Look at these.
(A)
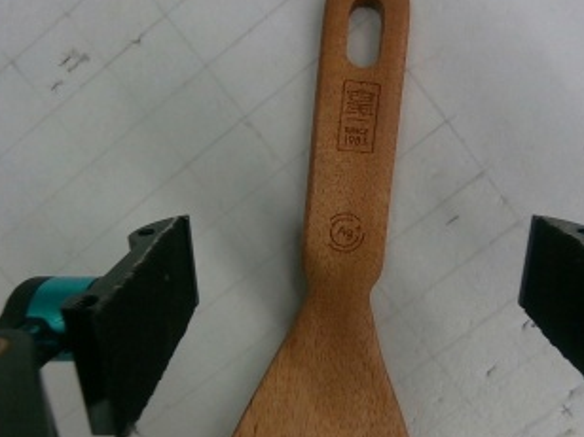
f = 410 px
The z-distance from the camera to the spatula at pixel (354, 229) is 11 centimetres.
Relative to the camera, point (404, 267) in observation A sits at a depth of 12 centimetres.
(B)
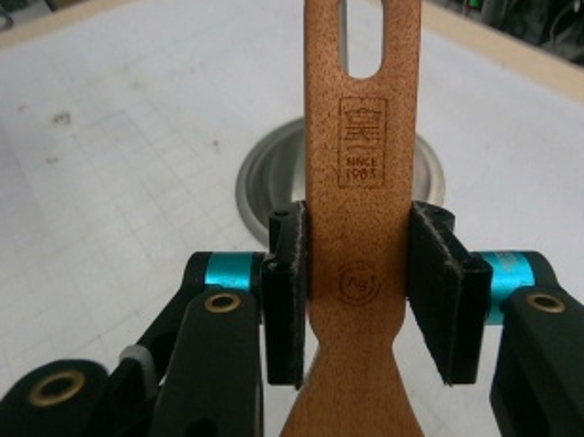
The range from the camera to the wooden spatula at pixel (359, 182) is 8 centimetres.
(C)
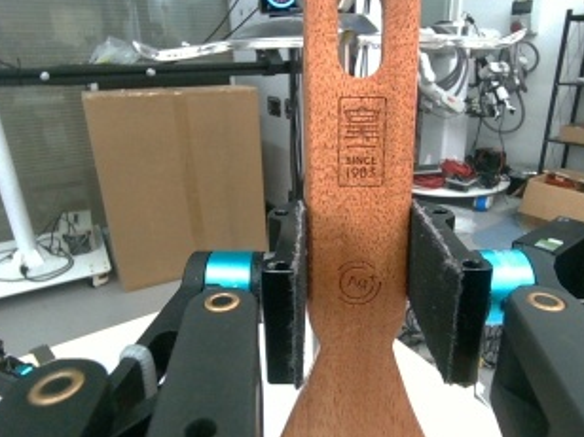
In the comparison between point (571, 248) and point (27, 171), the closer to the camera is point (571, 248).
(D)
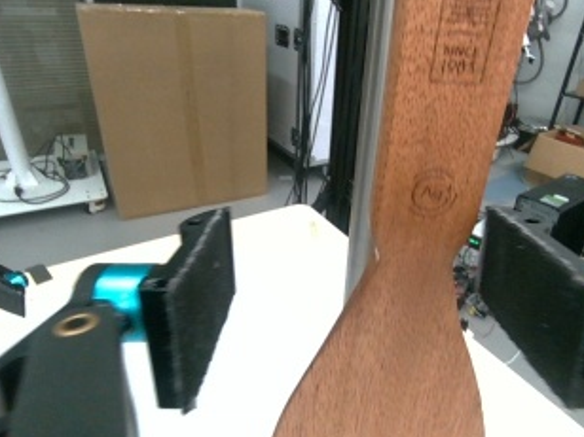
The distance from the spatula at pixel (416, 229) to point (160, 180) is 199 centimetres.
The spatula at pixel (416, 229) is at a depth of 11 centimetres.
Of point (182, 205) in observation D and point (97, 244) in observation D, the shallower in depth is point (97, 244) in observation D.
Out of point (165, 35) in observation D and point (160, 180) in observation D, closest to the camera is point (165, 35) in observation D.
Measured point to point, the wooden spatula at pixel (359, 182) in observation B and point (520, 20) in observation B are 168 centimetres apart.
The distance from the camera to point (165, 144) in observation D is 192 centimetres.
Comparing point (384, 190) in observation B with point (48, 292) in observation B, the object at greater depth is point (48, 292) in observation B.
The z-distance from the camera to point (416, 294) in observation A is 12 centimetres.
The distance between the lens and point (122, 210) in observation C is 188 centimetres.
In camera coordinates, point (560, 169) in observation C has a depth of 265 centimetres.
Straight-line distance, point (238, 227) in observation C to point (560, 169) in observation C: 217 centimetres.
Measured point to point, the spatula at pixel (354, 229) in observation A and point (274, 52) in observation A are 6 centimetres apart.
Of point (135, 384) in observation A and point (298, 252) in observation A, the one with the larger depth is point (298, 252) in observation A.
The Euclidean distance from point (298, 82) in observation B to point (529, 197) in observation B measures 22 centimetres.
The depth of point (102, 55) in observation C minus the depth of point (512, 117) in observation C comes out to -81 centimetres.
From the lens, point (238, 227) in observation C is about 216 centimetres away.
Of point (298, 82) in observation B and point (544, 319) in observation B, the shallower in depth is point (544, 319) in observation B.
